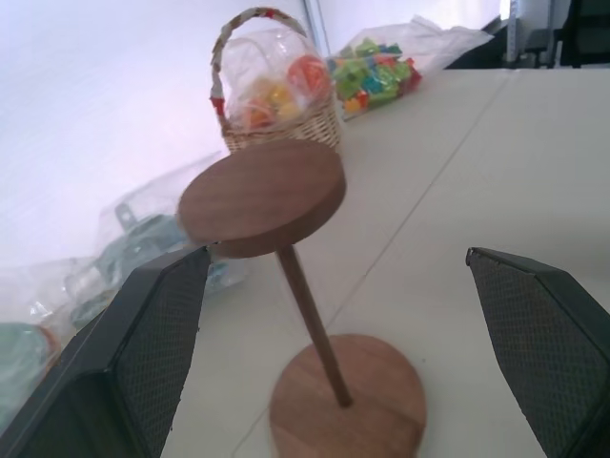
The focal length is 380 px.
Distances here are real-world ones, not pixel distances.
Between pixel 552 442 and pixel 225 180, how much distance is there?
161 millimetres

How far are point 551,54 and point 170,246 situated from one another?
1.236m

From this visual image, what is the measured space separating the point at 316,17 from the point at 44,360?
102.3 centimetres

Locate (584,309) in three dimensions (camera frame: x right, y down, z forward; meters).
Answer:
(0.049, 0.014, 0.065)

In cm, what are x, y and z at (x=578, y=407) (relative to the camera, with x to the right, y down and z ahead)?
(4.6, 3.0, 6.3)

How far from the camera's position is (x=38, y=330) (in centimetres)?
41.6

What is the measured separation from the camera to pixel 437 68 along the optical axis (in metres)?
0.778

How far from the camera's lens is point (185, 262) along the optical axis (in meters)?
0.082

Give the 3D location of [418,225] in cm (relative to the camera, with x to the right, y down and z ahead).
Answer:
(14.1, -0.7, 47.0)

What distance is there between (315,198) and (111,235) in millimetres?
514

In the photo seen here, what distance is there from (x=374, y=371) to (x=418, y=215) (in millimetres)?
224

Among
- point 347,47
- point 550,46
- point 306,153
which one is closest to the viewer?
point 306,153

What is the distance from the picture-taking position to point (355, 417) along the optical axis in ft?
1.025

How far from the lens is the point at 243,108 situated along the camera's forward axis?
0.563 meters

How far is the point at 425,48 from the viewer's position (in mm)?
775

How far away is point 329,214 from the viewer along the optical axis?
163 millimetres

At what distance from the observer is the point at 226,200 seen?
0.575ft

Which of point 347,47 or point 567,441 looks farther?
point 347,47

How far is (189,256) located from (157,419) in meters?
0.034

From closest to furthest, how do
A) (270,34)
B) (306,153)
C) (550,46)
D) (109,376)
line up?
(109,376), (306,153), (270,34), (550,46)

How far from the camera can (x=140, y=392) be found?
62 mm

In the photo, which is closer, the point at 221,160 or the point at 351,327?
the point at 221,160

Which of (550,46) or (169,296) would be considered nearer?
(169,296)
